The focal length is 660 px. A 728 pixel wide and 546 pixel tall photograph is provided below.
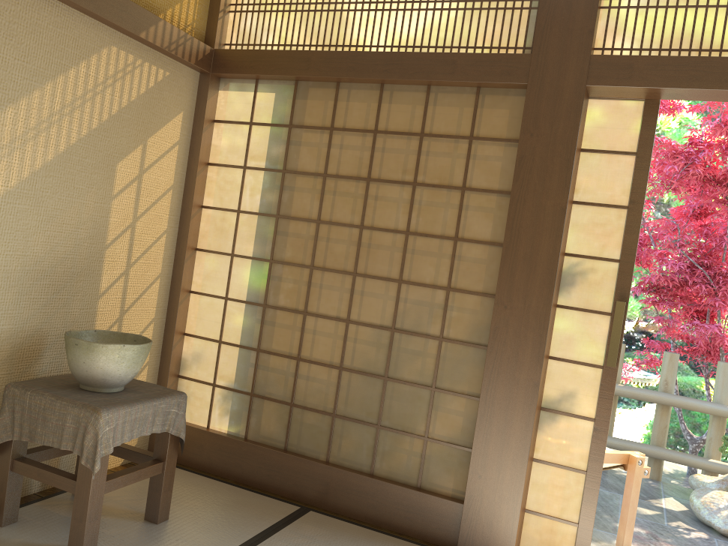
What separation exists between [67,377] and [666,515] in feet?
12.7

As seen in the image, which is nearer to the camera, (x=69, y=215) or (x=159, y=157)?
(x=69, y=215)

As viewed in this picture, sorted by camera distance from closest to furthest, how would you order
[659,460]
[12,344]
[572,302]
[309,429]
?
[12,344]
[572,302]
[309,429]
[659,460]

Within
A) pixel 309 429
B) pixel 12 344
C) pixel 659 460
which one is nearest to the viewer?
pixel 12 344

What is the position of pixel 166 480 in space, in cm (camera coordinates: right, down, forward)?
(-89, 93, 298)

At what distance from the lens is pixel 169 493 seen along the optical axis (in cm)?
301

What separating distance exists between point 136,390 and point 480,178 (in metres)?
1.88

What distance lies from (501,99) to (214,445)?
240 cm

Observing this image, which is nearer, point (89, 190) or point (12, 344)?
point (12, 344)

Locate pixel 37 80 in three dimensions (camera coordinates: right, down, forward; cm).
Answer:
(-139, -82, 283)

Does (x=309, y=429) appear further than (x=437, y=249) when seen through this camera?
Yes

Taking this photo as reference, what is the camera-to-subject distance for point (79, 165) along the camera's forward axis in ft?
10.2

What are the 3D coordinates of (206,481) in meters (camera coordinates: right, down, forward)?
(-0.85, 1.12, 3.58)

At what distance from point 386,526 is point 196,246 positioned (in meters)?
1.87

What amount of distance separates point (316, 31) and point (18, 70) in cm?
153

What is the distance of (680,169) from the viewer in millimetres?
5426

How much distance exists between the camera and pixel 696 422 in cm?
847

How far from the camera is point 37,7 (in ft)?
9.13

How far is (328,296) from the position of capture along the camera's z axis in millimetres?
3536

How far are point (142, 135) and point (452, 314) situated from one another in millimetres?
1839

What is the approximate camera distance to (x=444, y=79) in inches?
127

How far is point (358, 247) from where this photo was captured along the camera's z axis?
3.47 metres

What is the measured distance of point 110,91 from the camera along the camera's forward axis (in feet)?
10.5
